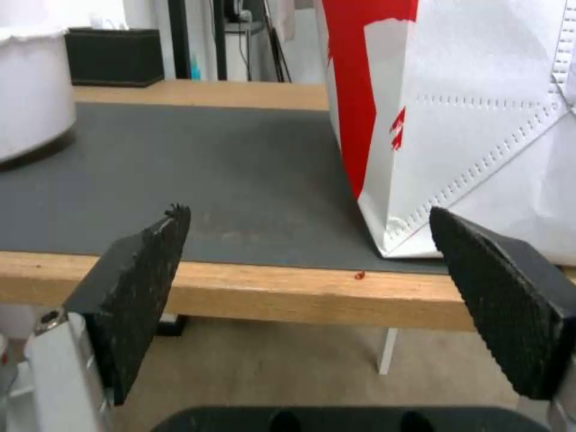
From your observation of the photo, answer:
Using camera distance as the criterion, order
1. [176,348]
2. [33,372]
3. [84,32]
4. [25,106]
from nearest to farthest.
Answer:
[33,372], [25,106], [84,32], [176,348]

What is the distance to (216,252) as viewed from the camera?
10.48 inches

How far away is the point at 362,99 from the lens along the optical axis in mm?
240

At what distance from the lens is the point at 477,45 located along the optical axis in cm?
19.9

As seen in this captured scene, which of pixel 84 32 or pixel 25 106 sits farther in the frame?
pixel 84 32

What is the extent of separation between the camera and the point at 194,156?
0.41m

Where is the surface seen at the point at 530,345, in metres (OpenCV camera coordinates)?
(0.064, 0.026, 0.077)

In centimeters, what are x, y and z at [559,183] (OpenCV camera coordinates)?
(20.6, -1.7, 22.1)

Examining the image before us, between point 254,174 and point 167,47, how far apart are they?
2.759 ft

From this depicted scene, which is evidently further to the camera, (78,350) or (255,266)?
(255,266)

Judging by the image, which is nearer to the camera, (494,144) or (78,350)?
(78,350)

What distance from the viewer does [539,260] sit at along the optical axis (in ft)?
0.28

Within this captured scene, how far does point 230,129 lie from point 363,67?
0.30 meters

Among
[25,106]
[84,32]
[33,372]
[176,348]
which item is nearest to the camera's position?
[33,372]

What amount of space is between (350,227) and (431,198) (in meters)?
0.08

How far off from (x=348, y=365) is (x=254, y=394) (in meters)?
0.35

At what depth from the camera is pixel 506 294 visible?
85 mm

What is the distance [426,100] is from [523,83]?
0.07 m

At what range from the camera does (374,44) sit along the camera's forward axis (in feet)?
0.72

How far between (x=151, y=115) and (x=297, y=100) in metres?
0.29

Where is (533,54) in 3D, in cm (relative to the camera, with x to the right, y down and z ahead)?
(16.5, -8.1, 19.7)

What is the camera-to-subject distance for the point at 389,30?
208 millimetres

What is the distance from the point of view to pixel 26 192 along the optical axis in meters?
0.33
